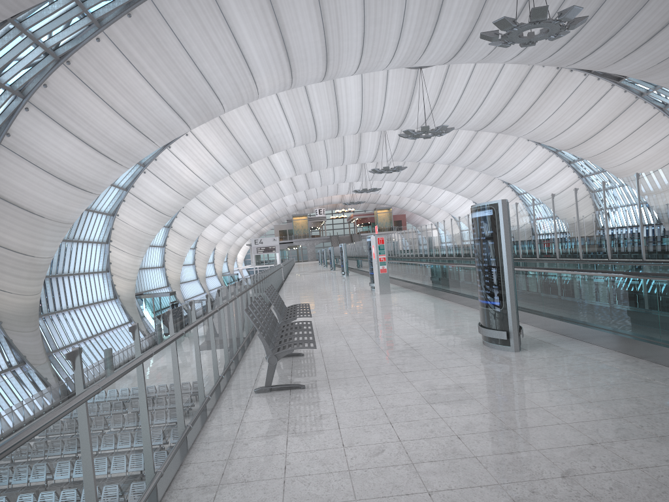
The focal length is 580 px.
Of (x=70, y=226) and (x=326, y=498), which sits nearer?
(x=326, y=498)

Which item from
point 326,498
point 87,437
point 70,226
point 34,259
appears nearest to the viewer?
point 87,437

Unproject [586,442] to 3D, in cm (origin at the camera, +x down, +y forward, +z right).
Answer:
(128, 387, 168)

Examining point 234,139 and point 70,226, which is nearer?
point 70,226

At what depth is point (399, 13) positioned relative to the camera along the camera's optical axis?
27.5 meters

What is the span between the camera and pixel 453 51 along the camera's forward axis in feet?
105

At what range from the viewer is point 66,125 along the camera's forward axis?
26074mm

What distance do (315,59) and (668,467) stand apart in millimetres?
28745

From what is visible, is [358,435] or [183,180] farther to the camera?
[183,180]

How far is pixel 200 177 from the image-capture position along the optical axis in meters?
46.9

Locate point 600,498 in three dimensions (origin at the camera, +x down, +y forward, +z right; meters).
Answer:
(1.30, 3.05, 1.40)

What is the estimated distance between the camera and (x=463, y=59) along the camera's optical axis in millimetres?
34116

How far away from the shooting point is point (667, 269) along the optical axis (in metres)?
7.76

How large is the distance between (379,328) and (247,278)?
2867 mm

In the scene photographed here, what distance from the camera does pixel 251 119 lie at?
43.5 metres

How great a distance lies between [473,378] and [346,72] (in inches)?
1158

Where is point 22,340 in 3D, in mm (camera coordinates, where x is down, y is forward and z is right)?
(4541, 29501, -15885)

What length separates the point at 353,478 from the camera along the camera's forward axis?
359 cm

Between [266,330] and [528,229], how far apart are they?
8.37 m

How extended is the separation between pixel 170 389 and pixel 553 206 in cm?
928

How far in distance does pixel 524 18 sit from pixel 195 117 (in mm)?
17554

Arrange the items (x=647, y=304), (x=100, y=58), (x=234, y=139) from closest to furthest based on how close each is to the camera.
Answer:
(x=647, y=304)
(x=100, y=58)
(x=234, y=139)

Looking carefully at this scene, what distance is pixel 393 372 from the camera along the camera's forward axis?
21.4 feet
